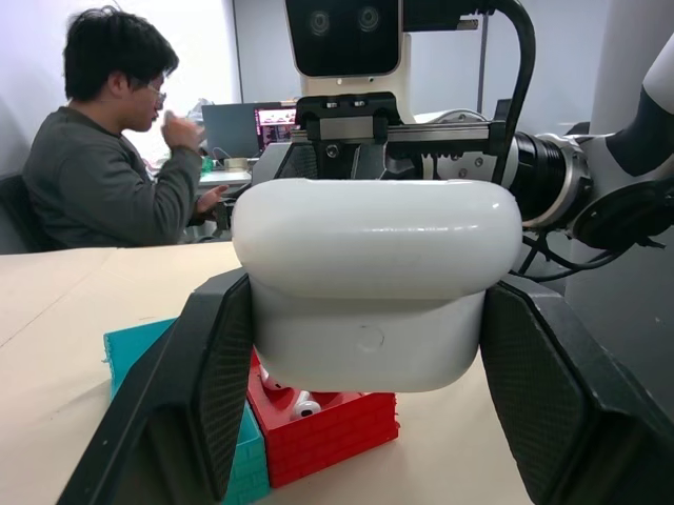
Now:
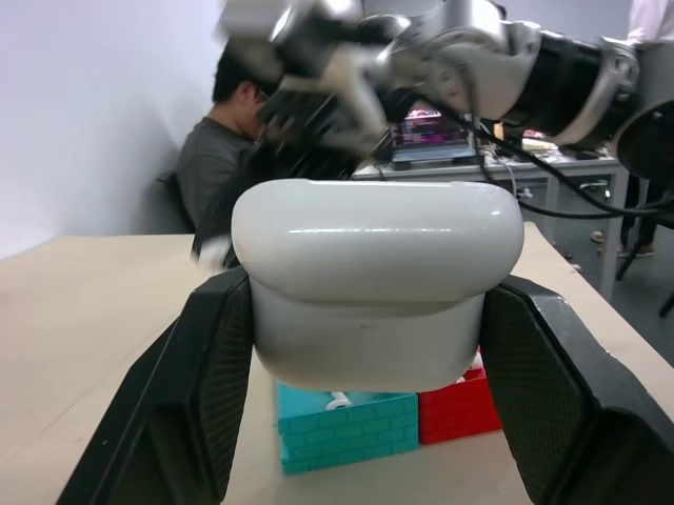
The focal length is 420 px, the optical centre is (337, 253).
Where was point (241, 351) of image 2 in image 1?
on the gripper
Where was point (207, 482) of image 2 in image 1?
on the gripper
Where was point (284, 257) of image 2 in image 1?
moved
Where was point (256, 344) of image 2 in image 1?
on the gripper
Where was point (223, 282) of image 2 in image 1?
on the gripper
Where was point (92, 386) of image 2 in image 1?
out of view
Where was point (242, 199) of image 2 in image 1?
on the gripper
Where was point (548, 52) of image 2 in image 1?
moved
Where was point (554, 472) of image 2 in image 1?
on the gripper
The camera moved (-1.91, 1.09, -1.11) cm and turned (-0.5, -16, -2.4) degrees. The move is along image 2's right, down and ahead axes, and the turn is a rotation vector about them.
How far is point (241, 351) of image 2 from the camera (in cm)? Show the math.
Match in image 1: it moves with the camera, so can't triangulate
Depth ~ 8.2 cm
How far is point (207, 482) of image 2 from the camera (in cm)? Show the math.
Match in image 1: it moves with the camera, so can't triangulate
Depth ~ 6.6 cm
